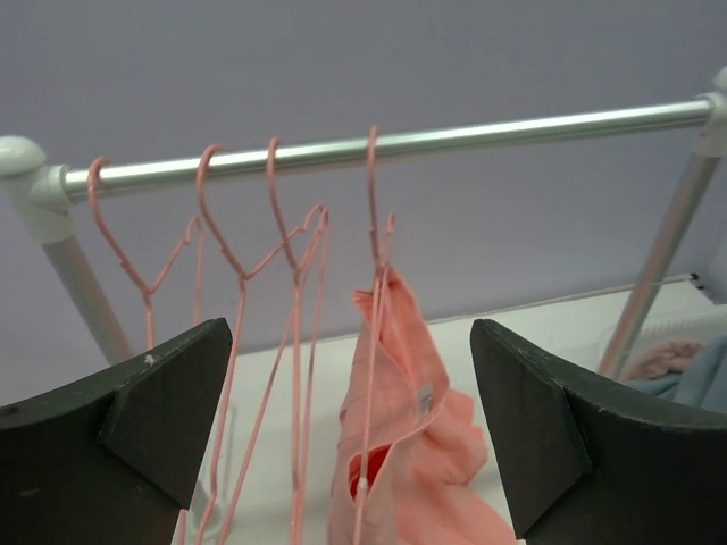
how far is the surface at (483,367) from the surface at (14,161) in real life Straight line: 26.6 cm.
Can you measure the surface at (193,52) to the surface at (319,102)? About 15.2 cm apart.
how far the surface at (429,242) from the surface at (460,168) Straight line: 13.9 cm.
